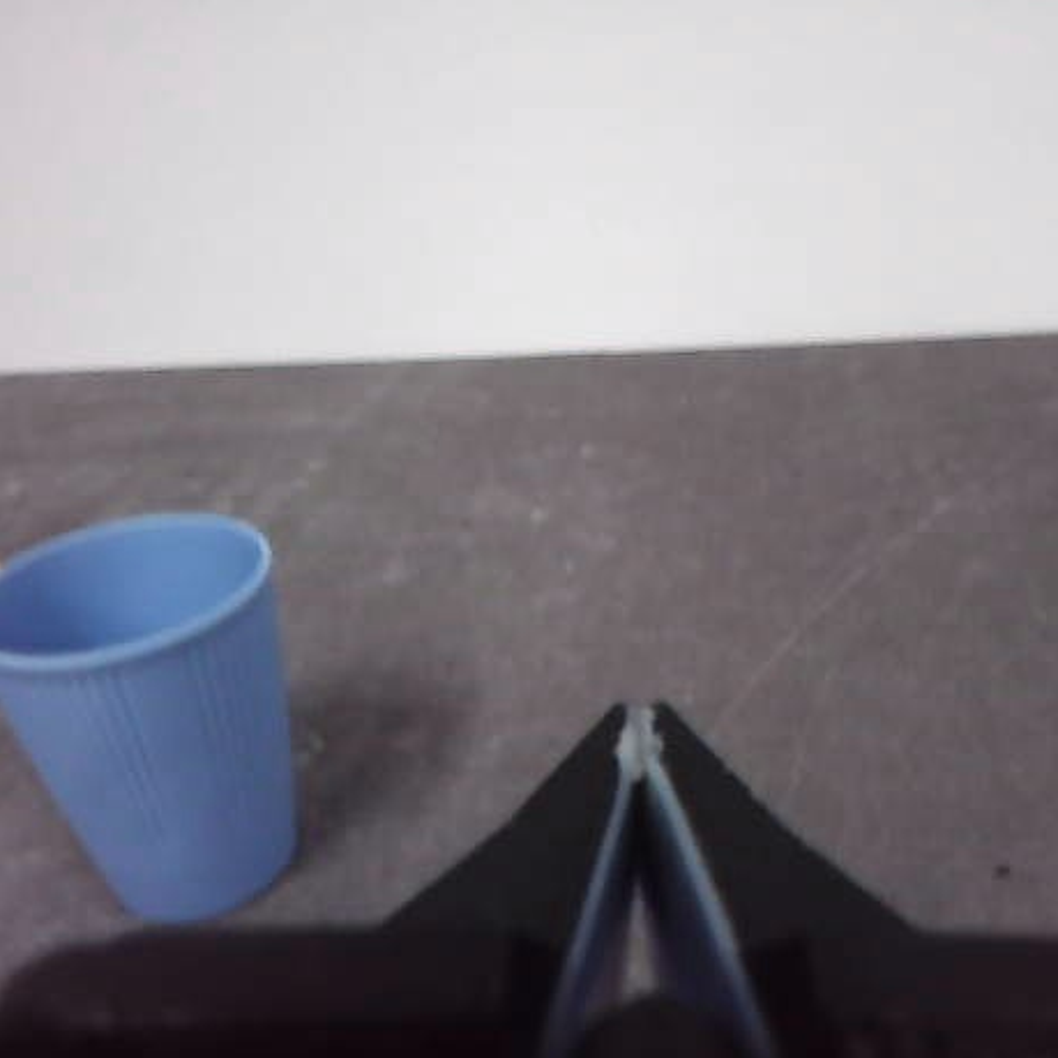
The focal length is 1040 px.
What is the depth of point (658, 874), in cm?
10.9
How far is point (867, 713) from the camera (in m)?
0.385
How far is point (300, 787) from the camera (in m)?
0.369
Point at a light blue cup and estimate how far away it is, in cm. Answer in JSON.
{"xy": [77, 623], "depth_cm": 32.4}
